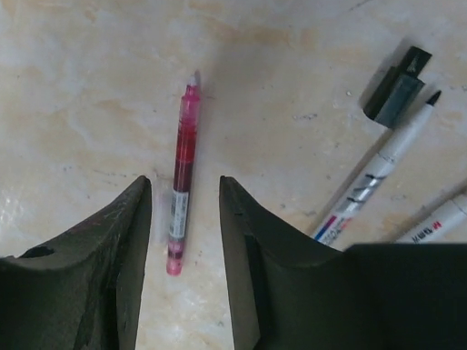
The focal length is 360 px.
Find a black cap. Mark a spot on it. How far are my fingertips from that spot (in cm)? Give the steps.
Where the fingertips would meet: pixel (186, 183), depth ≈ 14.9 cm
Black cap: pixel (396, 86), depth ≈ 14.6 cm
Forward = object depth - fingertip depth = 14.6 - 14.9 = -0.3 cm
Right of the fingertips ≈ 8.7 cm
Down from the fingertips ≈ -4.0 cm
Distance = √(forward² + right² + down²) = √((-0.3)² + 8.7² + (-4.0)²) = 9.6 cm
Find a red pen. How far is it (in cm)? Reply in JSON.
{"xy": [185, 132], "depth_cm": 17.9}
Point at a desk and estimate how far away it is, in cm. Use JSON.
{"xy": [41, 95], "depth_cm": 19.4}
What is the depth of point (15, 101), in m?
0.199
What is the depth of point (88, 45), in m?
0.178
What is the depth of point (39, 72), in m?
0.189
